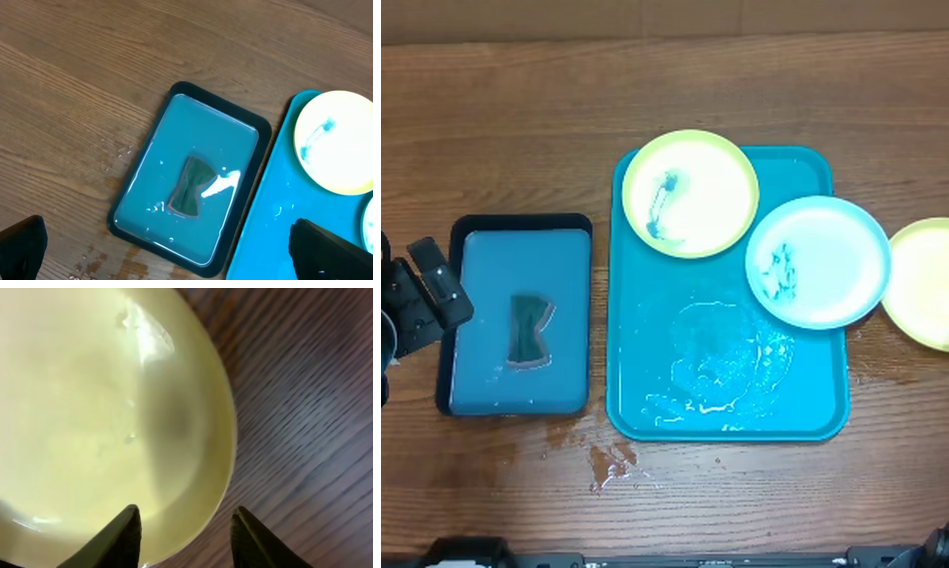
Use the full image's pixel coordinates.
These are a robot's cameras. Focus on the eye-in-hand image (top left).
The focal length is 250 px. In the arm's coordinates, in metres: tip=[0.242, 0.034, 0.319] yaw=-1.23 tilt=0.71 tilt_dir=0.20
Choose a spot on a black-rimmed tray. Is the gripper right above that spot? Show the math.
Black-rimmed tray: pixel (152, 194)
Going straight down, the gripper lands at: (143, 209)
Offset right in the picture: about 0.015 m
Offset up in the picture: about 0.023 m
Picture right, in the arm's axes = (cos(yaw), sin(yaw)) = (cos(-1.23), sin(-1.23)) = (0.334, -0.942)
Picture up, in the arm's axes = (-sin(yaw), cos(yaw)) = (0.942, 0.334)
Move = offset right * picture right + offset up * picture up = 0.015 * (0.334, -0.942) + 0.023 * (0.942, 0.334) = (0.027, -0.006) m
Target = tip + move = (0.242, 0.034) + (0.027, -0.006) = (0.269, 0.028) m
Length of the move = sqrt(0.027^2 + (-0.006)^2) = 0.028 m
Lined up (within 0.02 m)? 0.028 >= 0.02, so no
